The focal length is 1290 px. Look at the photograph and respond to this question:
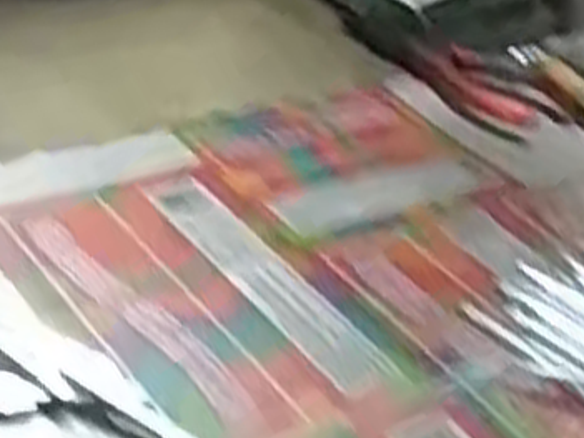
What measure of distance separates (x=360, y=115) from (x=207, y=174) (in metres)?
0.114

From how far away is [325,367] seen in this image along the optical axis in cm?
50.1

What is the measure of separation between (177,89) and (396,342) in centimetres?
23.0

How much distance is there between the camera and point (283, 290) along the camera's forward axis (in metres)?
0.536

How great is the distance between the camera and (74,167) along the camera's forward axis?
23.13 inches

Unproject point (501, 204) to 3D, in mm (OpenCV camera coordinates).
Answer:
(101, -7, 633)

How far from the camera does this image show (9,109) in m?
0.633

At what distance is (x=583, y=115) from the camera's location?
2.302ft

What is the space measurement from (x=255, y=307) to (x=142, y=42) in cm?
22.8

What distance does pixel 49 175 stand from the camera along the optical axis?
22.81 inches

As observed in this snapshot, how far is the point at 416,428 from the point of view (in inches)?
18.73

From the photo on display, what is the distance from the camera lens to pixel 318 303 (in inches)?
20.91

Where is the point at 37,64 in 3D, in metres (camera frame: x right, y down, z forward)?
(-0.130, -0.079, 0.657)

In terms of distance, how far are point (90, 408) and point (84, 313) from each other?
6.0cm

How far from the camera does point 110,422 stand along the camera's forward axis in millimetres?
454

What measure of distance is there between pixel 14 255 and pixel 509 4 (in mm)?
381

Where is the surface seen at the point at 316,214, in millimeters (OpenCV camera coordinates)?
(11, -2, 598)

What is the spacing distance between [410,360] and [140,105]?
0.759 feet
